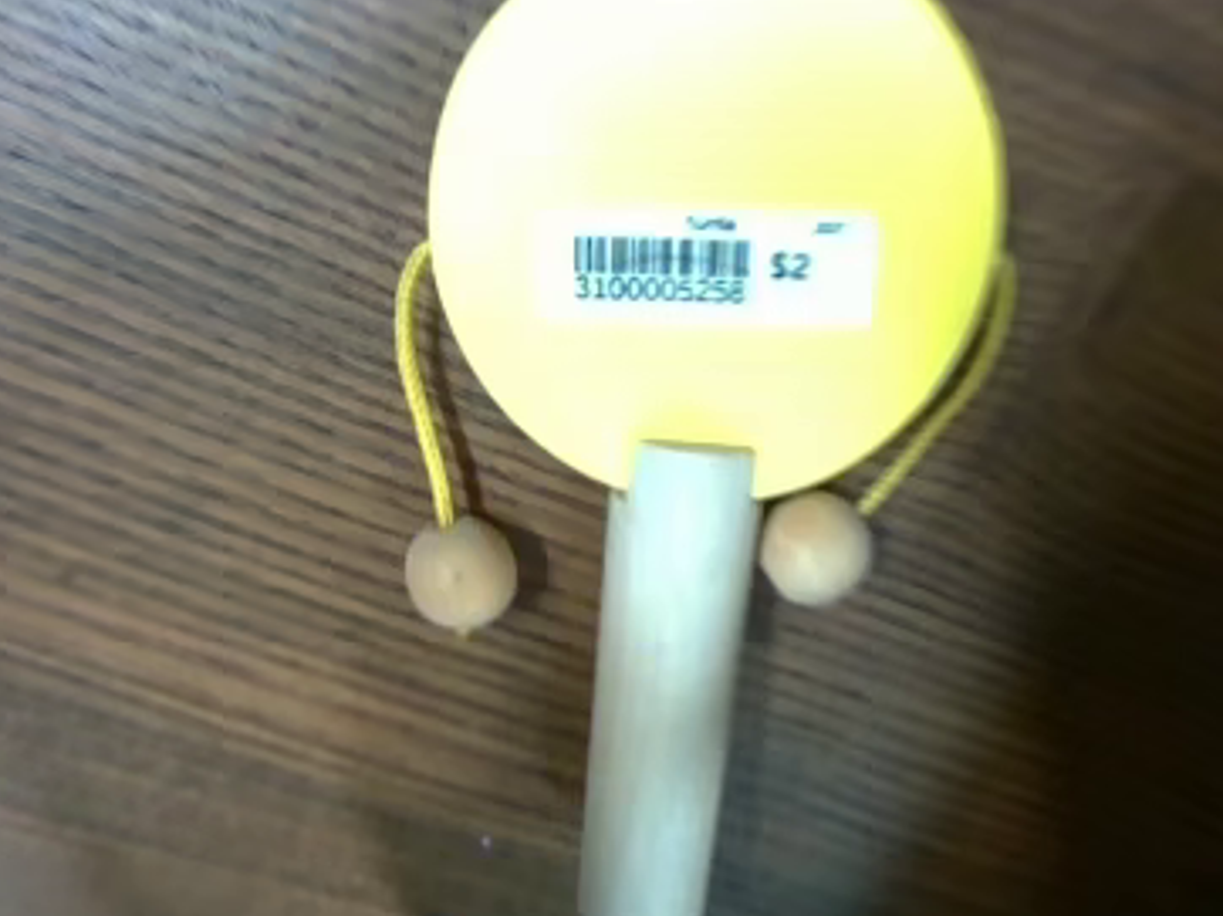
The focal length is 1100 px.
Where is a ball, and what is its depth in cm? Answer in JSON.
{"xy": [815, 539], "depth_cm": 11.1}
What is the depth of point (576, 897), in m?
0.145
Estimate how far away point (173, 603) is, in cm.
12.5
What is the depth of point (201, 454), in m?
0.117
